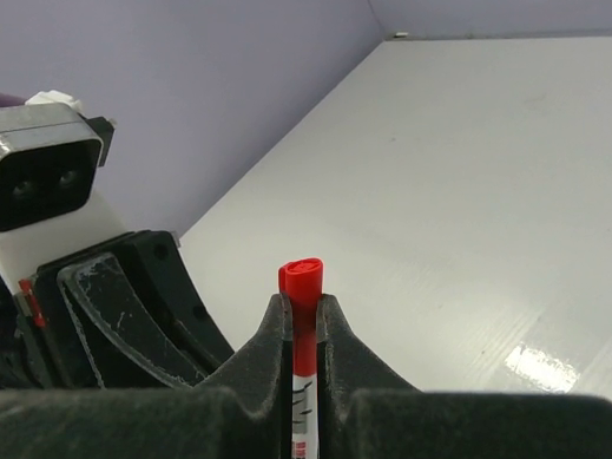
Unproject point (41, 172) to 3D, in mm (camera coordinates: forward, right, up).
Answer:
(170, -97, 21)

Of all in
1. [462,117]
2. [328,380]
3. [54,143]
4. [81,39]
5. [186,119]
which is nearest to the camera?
[328,380]

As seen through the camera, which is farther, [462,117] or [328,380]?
[462,117]

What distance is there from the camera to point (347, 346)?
98 millimetres

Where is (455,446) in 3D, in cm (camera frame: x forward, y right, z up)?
(3.1, 1.0, -1.5)

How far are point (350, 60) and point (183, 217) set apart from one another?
0.42 metres

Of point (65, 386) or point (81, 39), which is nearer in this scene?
point (65, 386)

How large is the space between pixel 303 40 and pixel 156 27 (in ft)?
0.81

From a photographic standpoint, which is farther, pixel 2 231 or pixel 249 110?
pixel 249 110

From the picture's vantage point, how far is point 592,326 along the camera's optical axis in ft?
1.08

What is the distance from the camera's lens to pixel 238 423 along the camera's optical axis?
0.134 feet

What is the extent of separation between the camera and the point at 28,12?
59.0 centimetres

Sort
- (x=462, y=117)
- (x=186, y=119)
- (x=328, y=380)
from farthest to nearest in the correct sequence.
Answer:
1. (x=186, y=119)
2. (x=462, y=117)
3. (x=328, y=380)

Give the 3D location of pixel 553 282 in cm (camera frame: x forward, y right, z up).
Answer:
(36.8, 20.0, -4.3)

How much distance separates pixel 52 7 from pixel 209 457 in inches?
28.14

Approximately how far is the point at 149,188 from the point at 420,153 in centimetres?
42.3

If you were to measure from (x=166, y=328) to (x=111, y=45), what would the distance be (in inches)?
22.83

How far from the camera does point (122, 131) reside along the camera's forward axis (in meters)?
0.69

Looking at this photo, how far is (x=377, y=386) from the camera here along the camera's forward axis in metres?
0.08

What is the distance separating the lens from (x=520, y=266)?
0.39m

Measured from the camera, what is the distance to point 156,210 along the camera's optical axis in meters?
0.76

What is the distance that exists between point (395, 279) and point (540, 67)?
0.33 metres

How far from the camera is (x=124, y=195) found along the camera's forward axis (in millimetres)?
720
